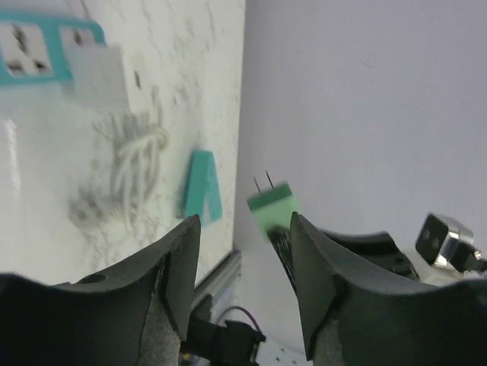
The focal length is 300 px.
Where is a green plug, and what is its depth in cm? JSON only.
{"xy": [272, 206], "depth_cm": 26.0}
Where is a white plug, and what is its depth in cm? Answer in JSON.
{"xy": [110, 78], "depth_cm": 24.0}
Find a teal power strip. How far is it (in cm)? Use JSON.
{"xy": [202, 201], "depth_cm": 49.1}
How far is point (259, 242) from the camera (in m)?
0.844
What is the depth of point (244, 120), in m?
0.786
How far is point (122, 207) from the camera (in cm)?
37.5
